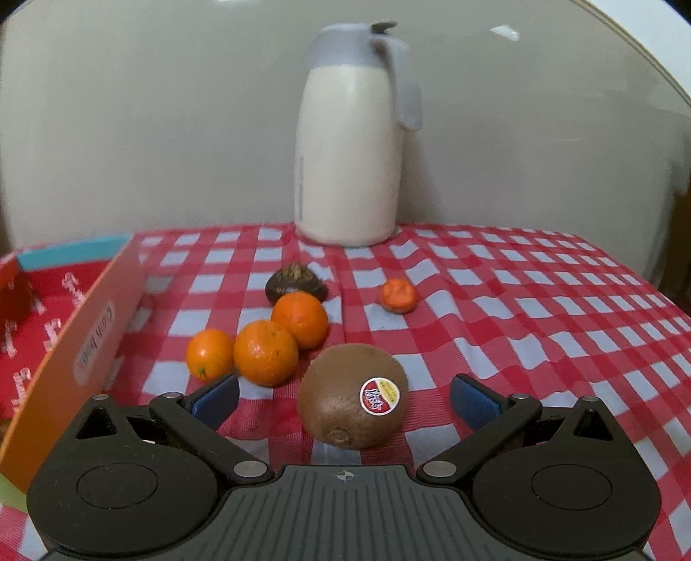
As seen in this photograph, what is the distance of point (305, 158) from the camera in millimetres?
323

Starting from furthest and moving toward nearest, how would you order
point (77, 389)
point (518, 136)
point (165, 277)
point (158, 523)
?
point (518, 136)
point (165, 277)
point (77, 389)
point (158, 523)

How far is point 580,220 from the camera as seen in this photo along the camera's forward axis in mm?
529

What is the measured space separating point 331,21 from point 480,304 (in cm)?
41.1

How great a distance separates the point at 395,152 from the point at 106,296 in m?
0.308

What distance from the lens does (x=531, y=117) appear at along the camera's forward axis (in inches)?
16.43

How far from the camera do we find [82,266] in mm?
230

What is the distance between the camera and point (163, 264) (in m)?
0.311

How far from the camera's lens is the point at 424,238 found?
39.4cm

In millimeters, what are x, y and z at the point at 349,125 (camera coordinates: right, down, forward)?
(5, -173, 290)

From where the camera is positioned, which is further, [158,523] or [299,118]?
[299,118]

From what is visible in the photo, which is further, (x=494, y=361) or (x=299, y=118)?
(x=299, y=118)

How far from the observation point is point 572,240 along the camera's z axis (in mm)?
476

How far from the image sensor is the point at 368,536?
43 millimetres

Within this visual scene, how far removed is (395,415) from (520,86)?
0.545 m

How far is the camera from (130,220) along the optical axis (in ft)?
1.368

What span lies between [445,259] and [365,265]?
0.313 ft

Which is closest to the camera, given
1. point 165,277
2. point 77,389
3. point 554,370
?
point 77,389

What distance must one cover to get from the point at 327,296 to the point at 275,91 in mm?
309

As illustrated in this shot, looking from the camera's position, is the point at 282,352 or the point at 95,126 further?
the point at 95,126

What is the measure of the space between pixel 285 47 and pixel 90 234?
424 millimetres

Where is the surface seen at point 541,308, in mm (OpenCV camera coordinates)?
(189, 10, 269)

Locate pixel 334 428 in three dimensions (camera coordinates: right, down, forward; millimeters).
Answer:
(-4, 56, 131)
